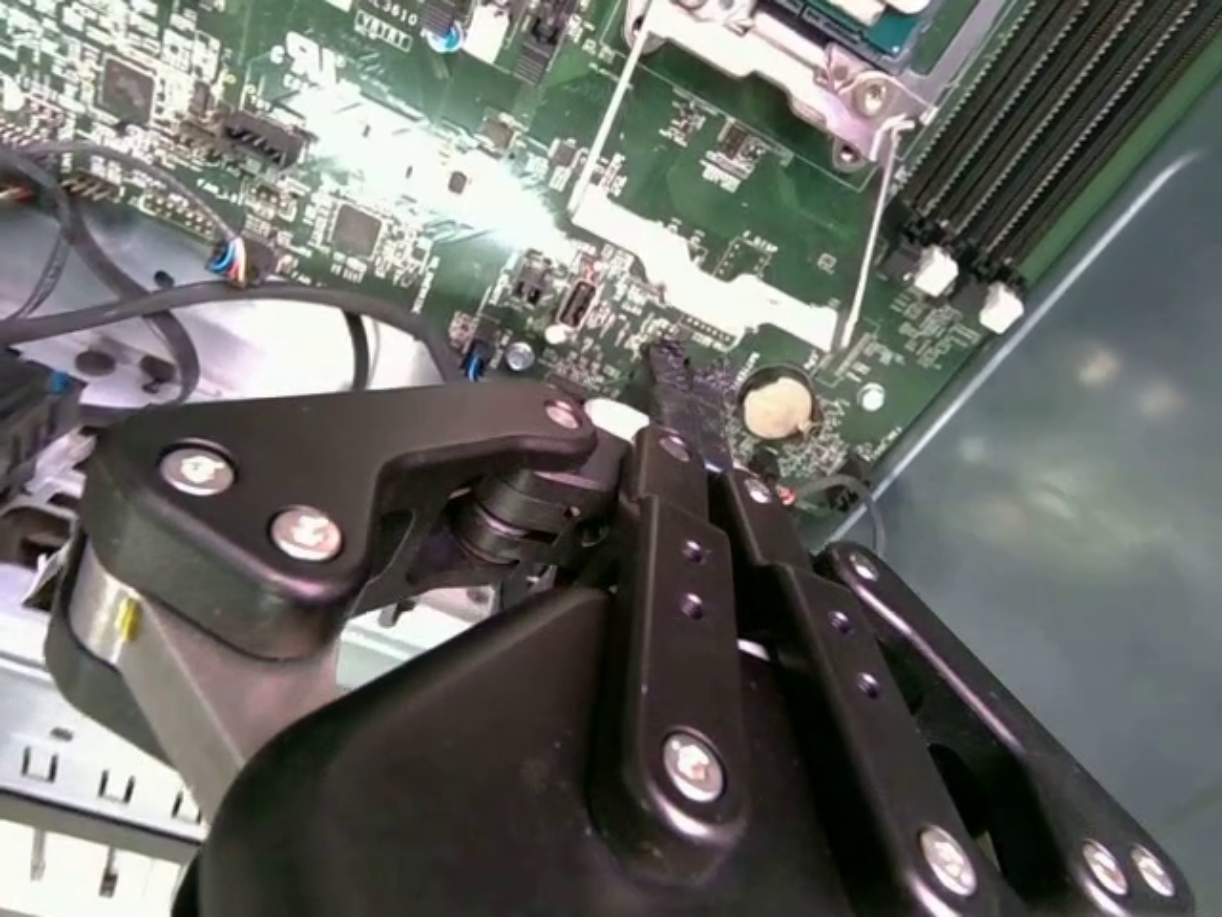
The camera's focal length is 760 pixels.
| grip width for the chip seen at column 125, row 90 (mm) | 12 |
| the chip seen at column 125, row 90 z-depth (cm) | 17.6 |
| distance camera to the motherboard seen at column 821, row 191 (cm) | 18.5 |
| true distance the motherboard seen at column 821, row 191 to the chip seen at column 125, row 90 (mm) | 167 |
